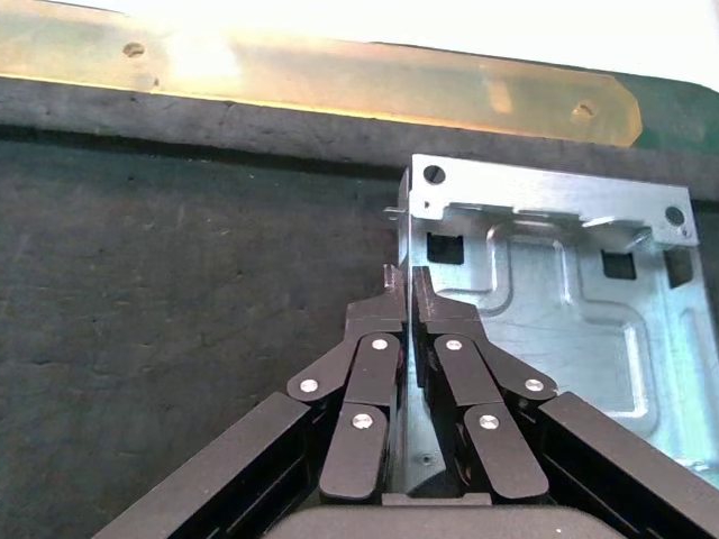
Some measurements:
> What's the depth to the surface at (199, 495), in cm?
The camera is 7.4 cm from the surface at (199, 495).
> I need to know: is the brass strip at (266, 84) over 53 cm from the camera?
No
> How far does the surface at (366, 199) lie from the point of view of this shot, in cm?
Around 20.1 cm.
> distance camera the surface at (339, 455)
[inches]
Around 3.2 in.
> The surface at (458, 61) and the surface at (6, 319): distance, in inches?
~8.4 in
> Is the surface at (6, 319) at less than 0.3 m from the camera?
Yes
